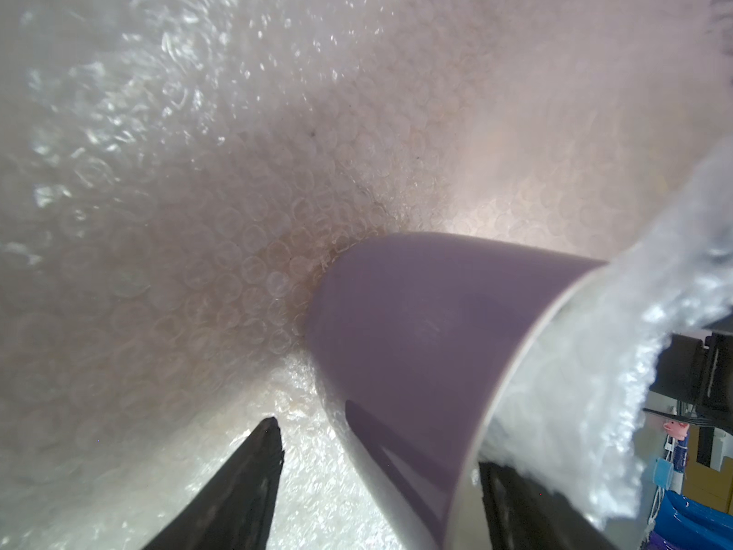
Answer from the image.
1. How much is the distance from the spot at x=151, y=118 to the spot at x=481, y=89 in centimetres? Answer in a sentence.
It's about 16.6 centimetres.
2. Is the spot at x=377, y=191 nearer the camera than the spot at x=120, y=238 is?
no
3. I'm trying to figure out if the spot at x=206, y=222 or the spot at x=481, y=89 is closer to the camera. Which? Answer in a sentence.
The spot at x=206, y=222 is nearer the lens.
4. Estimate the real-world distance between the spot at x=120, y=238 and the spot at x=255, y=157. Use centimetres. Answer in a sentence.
The distance is about 4.7 centimetres.
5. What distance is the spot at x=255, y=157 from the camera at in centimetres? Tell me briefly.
Approximately 11.0 centimetres.
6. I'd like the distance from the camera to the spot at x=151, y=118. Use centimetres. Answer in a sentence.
The camera is 9.2 centimetres from the spot at x=151, y=118.
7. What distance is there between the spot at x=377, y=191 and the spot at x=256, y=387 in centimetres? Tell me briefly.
Best guess: 9.2 centimetres.
